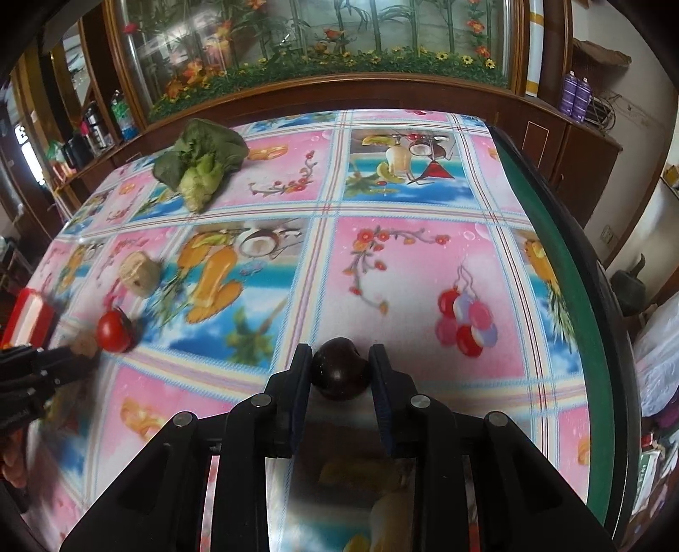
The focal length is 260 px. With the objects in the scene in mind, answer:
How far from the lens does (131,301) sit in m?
0.171

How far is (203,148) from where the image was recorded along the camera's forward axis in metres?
0.221

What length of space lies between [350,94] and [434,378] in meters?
1.034

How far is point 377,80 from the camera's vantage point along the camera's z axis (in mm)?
740

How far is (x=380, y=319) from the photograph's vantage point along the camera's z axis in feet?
0.473

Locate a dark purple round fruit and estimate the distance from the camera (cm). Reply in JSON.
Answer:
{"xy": [340, 374], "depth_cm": 10.4}

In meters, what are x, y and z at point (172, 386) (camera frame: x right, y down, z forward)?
(-0.101, 0.063, 0.128)

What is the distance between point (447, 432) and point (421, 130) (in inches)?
11.71

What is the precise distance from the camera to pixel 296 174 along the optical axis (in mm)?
250

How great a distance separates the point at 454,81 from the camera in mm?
690

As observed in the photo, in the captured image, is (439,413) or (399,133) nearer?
(439,413)

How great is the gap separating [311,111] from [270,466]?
1108 millimetres

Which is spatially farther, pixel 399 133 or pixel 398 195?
pixel 399 133

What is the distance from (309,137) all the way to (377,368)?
0.274 m

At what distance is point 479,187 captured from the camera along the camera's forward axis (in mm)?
214

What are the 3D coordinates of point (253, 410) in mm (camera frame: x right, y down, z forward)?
(-26, 40, 72)

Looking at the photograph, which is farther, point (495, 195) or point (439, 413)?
point (495, 195)

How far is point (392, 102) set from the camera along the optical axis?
81.7cm
